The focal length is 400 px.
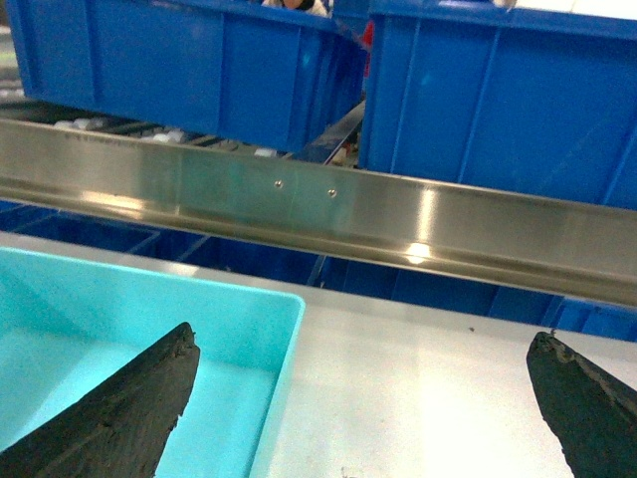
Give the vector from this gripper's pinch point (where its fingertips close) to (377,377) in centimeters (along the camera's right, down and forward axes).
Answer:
(4.6, 11.2, 31.1)

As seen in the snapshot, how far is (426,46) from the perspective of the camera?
346 millimetres

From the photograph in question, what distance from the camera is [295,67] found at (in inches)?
20.14

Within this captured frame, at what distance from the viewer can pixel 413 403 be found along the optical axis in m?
0.390

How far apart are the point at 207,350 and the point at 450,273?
258mm

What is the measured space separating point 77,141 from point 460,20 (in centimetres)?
40.4

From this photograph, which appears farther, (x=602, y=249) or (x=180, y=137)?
(x=180, y=137)

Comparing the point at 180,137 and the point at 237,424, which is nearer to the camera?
the point at 237,424

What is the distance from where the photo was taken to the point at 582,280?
15.69 inches

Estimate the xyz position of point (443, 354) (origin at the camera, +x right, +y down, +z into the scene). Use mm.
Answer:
(133, 119, 446)

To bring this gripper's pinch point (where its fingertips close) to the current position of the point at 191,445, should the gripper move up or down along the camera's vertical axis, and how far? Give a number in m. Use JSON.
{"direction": "down", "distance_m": 0.141}

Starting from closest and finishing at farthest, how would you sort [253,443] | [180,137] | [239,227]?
[253,443]
[239,227]
[180,137]

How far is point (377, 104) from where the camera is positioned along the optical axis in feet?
1.253

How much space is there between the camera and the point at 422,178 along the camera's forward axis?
398 millimetres

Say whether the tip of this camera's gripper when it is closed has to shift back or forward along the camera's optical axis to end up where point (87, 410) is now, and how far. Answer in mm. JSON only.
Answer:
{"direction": "back", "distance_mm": 32}

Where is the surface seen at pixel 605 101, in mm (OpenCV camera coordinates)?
(239, -125, 339)

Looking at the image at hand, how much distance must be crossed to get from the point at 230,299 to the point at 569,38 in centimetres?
35.6

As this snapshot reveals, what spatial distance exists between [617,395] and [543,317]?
2.620 ft

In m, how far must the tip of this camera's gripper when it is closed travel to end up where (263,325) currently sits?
0.277

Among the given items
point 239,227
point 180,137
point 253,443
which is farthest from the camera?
point 180,137

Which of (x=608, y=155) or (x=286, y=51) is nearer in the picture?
(x=608, y=155)

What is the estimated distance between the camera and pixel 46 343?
40.4 centimetres

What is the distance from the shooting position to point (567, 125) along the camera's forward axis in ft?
1.159

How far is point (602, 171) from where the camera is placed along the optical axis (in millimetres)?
366

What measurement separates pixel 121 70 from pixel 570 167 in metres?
0.575

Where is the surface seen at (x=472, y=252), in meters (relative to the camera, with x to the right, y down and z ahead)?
(0.151, 0.005, 0.410)

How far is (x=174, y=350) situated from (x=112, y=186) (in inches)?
17.09
